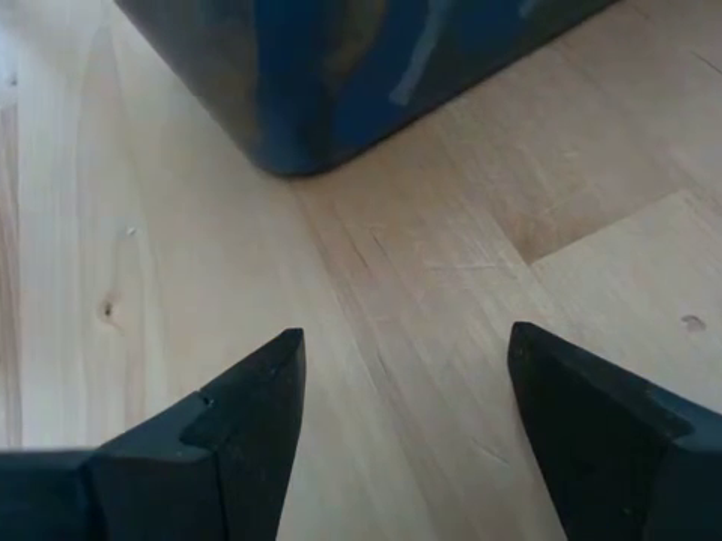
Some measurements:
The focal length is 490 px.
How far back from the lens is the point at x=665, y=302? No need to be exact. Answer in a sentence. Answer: The point at x=665, y=302 sits about 0.11m away.
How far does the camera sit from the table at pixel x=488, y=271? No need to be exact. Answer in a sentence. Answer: Its depth is about 0.12m.
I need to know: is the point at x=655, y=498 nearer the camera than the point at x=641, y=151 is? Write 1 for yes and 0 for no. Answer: 1
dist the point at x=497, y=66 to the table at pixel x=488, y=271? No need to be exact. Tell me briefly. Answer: Somewhere around 0.07m.
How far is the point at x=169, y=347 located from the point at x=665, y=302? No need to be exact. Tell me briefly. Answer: Straight line: 0.12m.
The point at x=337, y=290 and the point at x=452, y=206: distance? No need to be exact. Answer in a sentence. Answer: It's about 0.04m.
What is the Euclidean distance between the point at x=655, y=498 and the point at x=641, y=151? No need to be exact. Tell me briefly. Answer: About 0.09m apart.
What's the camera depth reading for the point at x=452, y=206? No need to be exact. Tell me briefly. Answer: About 0.13m.
